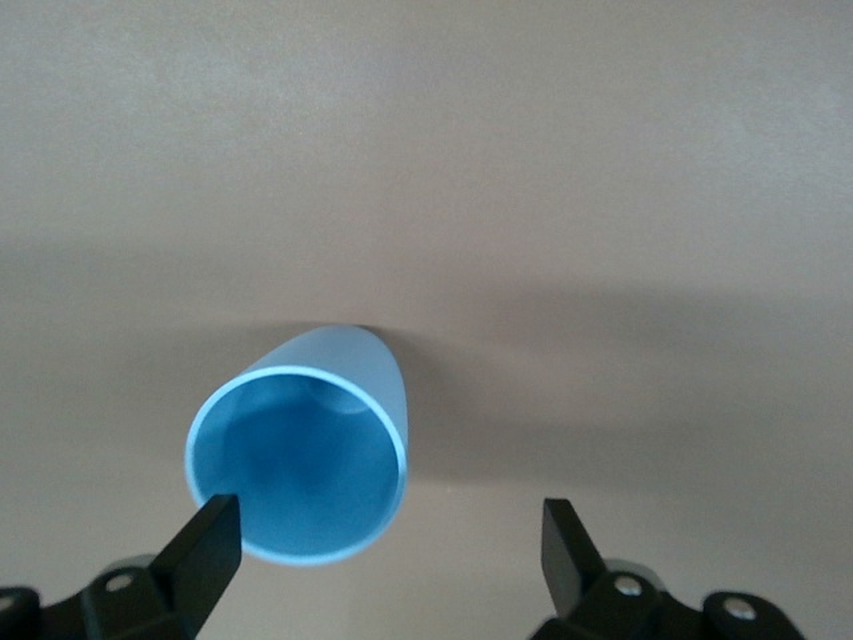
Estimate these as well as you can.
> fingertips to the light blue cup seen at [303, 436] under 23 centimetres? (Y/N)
Y.
